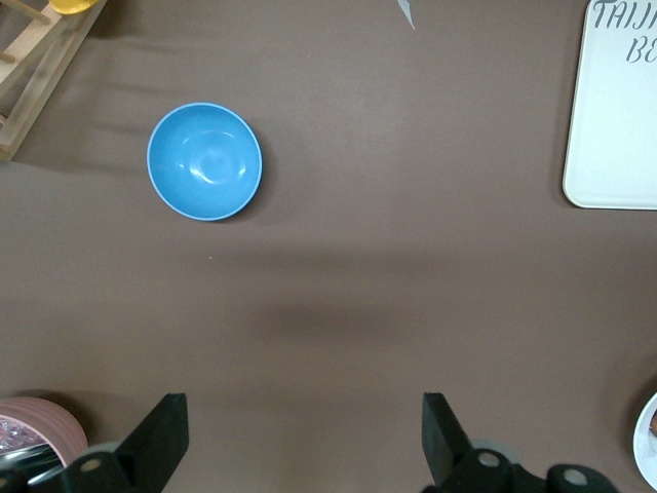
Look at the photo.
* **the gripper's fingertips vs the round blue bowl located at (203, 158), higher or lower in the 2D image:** lower
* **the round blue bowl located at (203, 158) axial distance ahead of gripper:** 34.9cm
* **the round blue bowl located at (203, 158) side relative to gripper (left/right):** left
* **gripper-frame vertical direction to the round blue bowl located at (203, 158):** up
